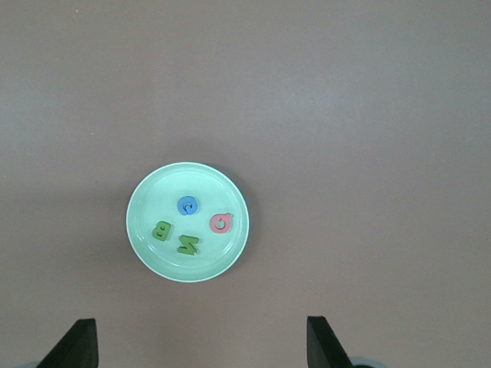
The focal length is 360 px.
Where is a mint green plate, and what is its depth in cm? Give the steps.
Pixel: (189, 240)
Edge pixels: (144, 179), (231, 265)
Apparent size = √((231 - 144)² + (265 - 179)²) = 122 px
Actual size ≈ 19.8 cm
Depth = focal length · actual size / apparent size = 360 · 19.8 / 122 = 58.4 cm
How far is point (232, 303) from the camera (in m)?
0.618
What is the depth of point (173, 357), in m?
0.638
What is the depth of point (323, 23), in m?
0.545
